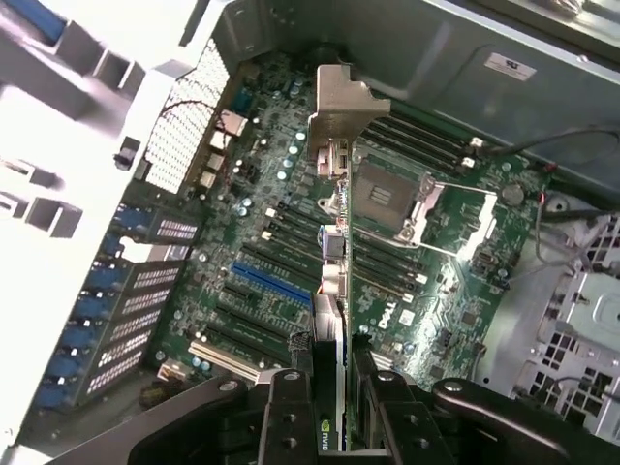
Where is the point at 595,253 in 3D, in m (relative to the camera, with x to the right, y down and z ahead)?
(0.271, 0.015, 0.357)

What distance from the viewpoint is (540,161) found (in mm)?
360

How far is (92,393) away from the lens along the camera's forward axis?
0.272 meters

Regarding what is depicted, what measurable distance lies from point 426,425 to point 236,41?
0.955 feet

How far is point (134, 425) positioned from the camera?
83mm

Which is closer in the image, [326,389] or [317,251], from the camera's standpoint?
[326,389]

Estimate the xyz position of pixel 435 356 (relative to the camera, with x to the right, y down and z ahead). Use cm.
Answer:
(11.8, 11.2, 35.5)

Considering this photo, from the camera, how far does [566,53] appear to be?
0.709 feet

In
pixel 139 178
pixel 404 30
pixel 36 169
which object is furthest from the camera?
pixel 36 169

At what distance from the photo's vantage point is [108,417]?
26.7 centimetres

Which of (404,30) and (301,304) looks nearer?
(404,30)

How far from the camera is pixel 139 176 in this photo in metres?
0.226

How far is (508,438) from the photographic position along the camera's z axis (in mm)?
86

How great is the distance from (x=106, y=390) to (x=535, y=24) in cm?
38.5

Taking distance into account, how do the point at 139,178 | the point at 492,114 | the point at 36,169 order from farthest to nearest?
the point at 36,169
the point at 492,114
the point at 139,178

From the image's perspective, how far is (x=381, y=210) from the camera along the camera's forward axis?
14.16 inches

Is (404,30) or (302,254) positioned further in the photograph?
(302,254)

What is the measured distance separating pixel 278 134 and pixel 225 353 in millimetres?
213

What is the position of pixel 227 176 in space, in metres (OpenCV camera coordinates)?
(-0.076, -0.056, 0.355)

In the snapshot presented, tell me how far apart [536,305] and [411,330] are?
0.426ft

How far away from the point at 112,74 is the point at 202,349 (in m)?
0.270

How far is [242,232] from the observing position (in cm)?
36.2

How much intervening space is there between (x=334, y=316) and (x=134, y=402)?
23.6cm
